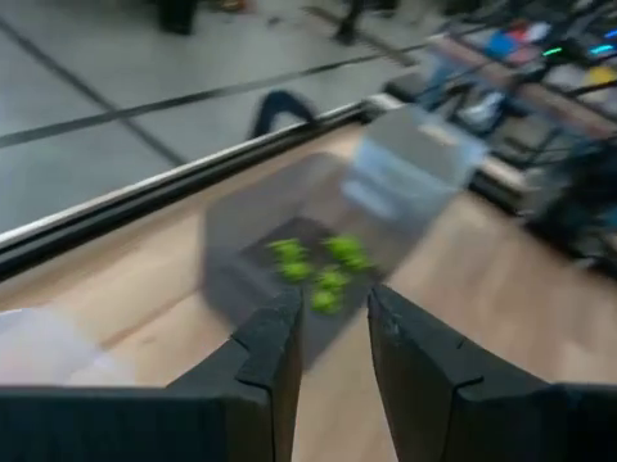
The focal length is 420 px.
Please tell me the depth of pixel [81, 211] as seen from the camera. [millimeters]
Approx. 362 mm

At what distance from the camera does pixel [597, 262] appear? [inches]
Approx. 24.1 in

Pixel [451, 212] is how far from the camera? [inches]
Approx. 23.9 in

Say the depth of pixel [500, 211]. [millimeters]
Approx. 662 mm

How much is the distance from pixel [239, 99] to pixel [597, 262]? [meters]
Approx. 2.439 m

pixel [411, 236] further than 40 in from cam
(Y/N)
N

